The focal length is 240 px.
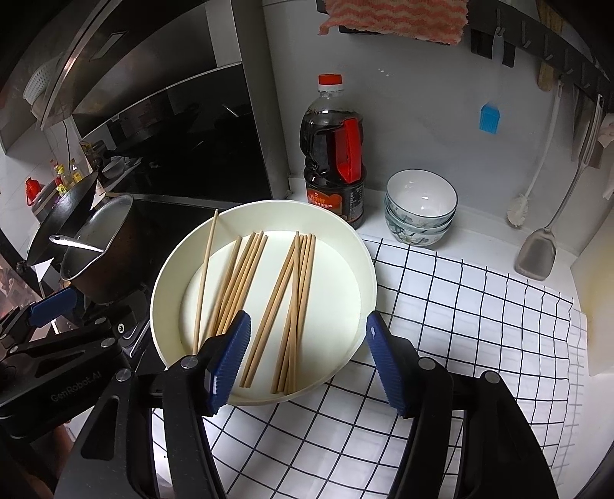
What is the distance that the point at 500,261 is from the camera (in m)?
0.337

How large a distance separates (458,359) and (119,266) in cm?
49.4

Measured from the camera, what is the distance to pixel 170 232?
0.472m

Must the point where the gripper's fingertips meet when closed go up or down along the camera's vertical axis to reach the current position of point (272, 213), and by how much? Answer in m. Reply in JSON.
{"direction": "up", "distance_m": 0.112}

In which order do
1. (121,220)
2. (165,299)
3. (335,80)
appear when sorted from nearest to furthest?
(335,80) → (165,299) → (121,220)

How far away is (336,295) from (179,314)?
23.0cm

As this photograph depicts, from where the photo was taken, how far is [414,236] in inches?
12.91

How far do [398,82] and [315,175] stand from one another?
0.203m

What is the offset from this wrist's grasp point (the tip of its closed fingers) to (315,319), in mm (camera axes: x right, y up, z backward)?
(8, -35, -160)

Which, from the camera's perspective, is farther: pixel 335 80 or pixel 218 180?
pixel 218 180

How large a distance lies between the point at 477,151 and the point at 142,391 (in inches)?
18.28

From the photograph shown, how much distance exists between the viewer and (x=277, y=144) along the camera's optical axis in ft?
1.304

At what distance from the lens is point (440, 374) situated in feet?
0.223

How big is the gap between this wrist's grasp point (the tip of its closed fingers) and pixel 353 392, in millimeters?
176

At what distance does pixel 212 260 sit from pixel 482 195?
49.1cm

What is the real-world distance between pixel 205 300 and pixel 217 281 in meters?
0.036

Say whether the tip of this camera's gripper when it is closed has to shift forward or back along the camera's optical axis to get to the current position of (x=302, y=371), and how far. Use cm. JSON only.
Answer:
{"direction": "forward", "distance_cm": 12.1}

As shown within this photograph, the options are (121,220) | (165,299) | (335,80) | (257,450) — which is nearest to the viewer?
(257,450)

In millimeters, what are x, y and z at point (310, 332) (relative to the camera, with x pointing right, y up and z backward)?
(2, -86, -279)

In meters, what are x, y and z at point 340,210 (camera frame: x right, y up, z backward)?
(0.051, 0.081, -0.363)

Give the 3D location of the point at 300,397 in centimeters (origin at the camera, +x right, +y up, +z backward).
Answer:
(-1.0, -16.3, -24.9)

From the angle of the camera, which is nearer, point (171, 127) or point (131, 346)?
point (131, 346)

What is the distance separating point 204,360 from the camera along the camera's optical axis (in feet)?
0.265

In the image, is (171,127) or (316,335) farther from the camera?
(171,127)

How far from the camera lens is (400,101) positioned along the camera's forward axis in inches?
11.16

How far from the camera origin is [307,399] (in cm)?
24.7

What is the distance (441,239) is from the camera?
37.9cm
